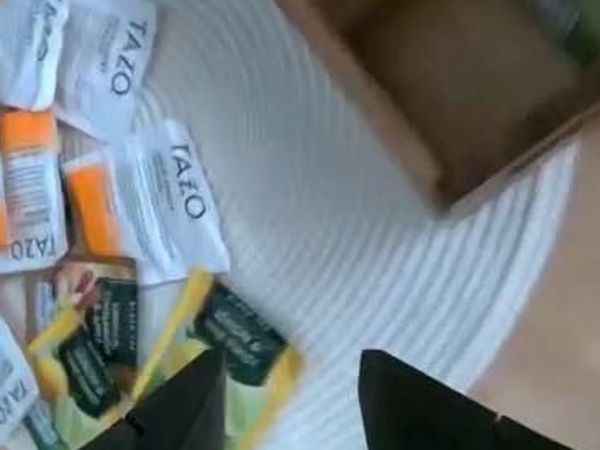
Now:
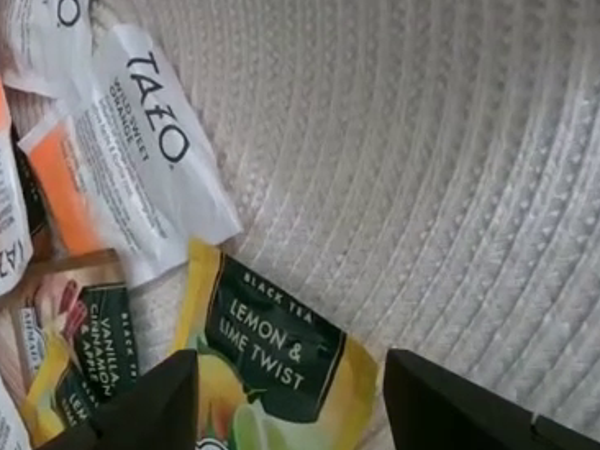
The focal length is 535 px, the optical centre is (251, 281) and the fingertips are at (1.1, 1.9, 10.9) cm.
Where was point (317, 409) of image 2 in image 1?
[263, 380]
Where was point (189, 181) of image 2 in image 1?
[201, 232]
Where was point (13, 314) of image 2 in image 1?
[28, 284]
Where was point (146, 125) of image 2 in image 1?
[177, 190]
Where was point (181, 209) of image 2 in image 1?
[190, 246]
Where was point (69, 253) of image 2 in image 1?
[90, 251]
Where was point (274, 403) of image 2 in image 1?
[238, 373]
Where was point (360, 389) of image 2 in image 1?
[290, 371]
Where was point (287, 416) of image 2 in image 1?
[244, 381]
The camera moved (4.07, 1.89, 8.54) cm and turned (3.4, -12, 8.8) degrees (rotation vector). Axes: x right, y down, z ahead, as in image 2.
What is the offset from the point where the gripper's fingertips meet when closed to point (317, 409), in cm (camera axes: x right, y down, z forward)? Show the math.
Match in image 1: (263, 380)
Lens distortion: small
Without the rotation = (263, 380) rotated by (-3.4, 12, -8.8) degrees = (396, 405)
Disparity in x = 396 - 317 = 79 px
Pixels from centre = 396 - 251 = 145 px
Depth = (focal length · move right - pixels from centre · move ahead) / disparity = (535 · 4.07 - 145 · 8.54) / 79 = (2177.45 - 1238.3) / 79 = 939.15 / 79 = 11.9 cm
Right of the camera = (x - centre x) · depth / focal length = (317 - 251) · 11.9 / 535 = 1.5 cm
Down from the camera = (y - centre y) · depth / focal length = (409 - 281) · 11.9 / 535 = 2.8 cm
From the fingertips = (right, down, depth) - fingertips = (1.5, 2.8, 11.9) - (1.1, 1.9, 10.9) = (0.4, 0.9, 1.0) cm
Would the fingertips close on that exact spot? maybe
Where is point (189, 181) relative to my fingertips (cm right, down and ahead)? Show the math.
Match in image 1: (201, 232)
Lens distortion: small
Without the rotation = (201, 232) rotated by (-3.4, 12, -8.8) degrees = (309, 263)
Disparity in x = 309 - 189 = 120 px
Pixels from centre = 309 - 251 = 58 px
Depth = (focal length · move right - pixels from centre · move ahead) / disparity = (535 · 4.07 - 58 · 8.54) / 120 = (2177.45 - 495.32) / 120 = 1682.13 / 120 = 14.0 cm
Right of the camera = (x - centre x) · depth / focal length = (189 - 251) · 14.0 / 535 = -1.6 cm
Down from the camera = (y - centre y) · depth / focal length = (181 - 281) · 14.0 / 535 = -2.6 cm
From the fingertips = (right, down, depth) - fingertips = (-1.6, -2.6, 14.0) - (1.1, 1.9, 10.9) = (-2.7, -4.5, 3.1) cm
Would the fingertips close on that exact spot? no
